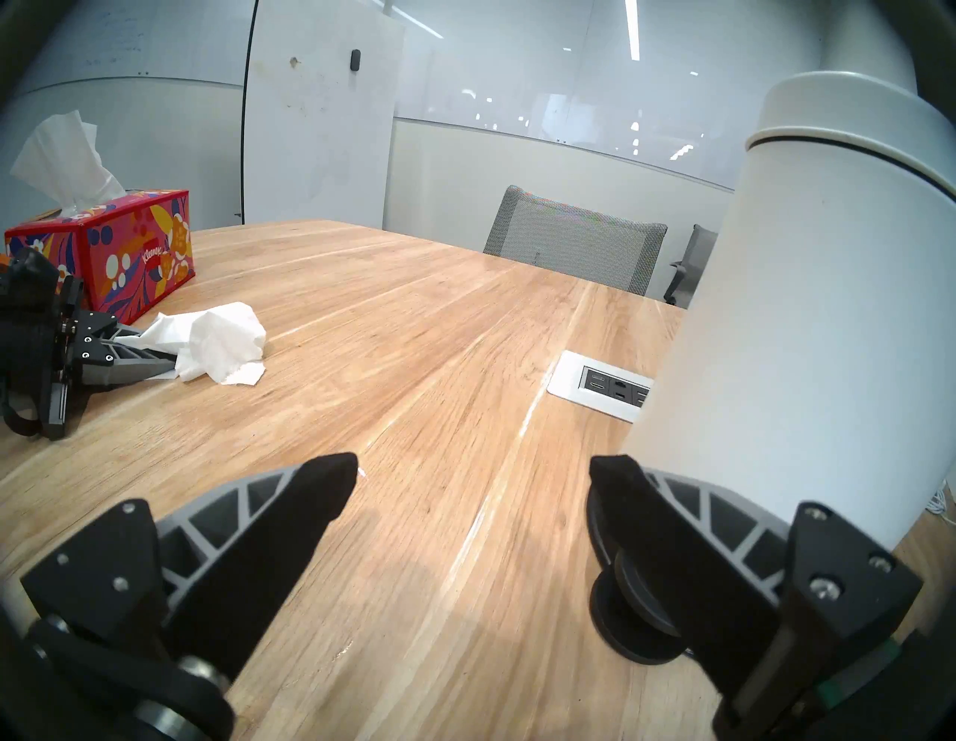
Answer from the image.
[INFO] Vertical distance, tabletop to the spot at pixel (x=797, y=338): 15.9 centimeters
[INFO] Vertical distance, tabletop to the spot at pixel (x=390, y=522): 0.0 centimeters
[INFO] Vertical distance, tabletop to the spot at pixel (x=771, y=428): 12.7 centimeters
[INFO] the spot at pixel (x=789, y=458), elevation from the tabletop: 12.1 centimeters
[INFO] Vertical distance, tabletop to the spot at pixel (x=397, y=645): 0.0 centimeters
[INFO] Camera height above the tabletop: 18.4 centimeters
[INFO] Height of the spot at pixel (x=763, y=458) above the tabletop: 11.5 centimeters
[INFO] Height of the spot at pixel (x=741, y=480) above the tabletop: 10.3 centimeters
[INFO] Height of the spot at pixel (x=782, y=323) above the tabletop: 16.2 centimeters
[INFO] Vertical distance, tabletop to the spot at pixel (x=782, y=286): 17.4 centimeters
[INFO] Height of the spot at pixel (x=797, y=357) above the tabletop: 15.4 centimeters
